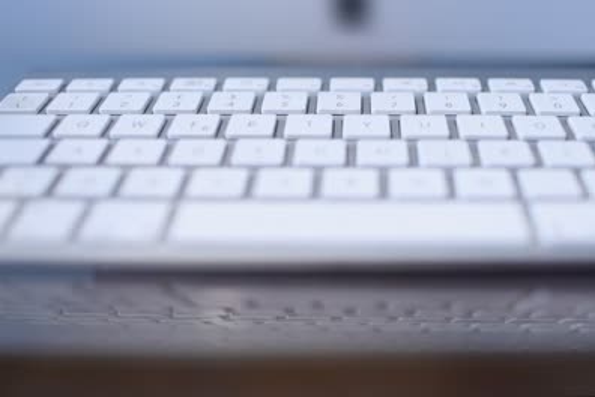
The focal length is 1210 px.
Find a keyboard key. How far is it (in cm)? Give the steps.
Location: (350, 223)
Edge pixels: (173, 223), (528, 229)
Size in the image = √((528 − 173)² + (229 − 223)²) = 355 px
Actual size ≈ 9.2 cm
Distance from the camera = focal length × actual size ÷ size in the image = 1210 × 9.2 ÷ 355 = 31.4 cm
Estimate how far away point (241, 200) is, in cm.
32.3
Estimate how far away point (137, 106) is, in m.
0.394
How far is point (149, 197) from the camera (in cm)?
32.4
